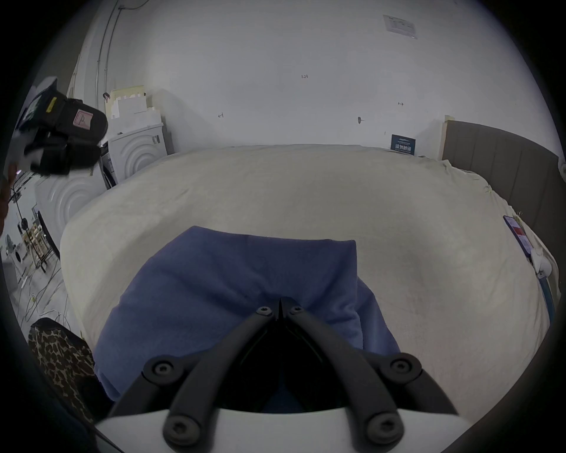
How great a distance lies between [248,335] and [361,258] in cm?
15.1

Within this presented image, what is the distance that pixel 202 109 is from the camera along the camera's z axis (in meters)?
1.023

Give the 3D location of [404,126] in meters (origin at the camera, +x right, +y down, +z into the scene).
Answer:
(0.760, -0.634, 0.749)

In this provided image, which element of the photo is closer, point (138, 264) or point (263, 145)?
point (138, 264)

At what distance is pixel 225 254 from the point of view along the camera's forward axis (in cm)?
15.0

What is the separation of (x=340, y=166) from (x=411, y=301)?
0.410m

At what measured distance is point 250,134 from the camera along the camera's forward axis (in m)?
1.069

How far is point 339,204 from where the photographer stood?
0.271m

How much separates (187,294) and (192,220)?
0.159 meters

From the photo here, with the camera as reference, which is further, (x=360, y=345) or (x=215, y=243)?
(x=215, y=243)

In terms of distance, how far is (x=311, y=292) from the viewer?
0.122 m

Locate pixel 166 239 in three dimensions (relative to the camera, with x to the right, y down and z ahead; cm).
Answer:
(-18.2, 1.9, 21.9)

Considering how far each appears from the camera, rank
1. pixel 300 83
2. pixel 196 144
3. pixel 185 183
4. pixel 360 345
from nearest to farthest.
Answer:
pixel 360 345
pixel 185 183
pixel 300 83
pixel 196 144

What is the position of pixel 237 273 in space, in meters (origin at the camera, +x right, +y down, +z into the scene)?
(-0.040, 0.041, 0.140)

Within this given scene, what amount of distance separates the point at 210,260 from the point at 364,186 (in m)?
0.325

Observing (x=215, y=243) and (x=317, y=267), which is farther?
(x=215, y=243)

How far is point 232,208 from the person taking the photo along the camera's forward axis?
27.7 cm

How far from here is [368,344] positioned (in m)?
0.095

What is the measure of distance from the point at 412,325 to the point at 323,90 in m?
1.155

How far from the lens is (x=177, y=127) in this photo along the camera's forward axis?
3.793 feet

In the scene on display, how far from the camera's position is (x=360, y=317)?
11.3cm

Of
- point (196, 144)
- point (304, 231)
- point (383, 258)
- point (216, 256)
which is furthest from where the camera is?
point (196, 144)

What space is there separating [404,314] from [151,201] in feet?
1.753
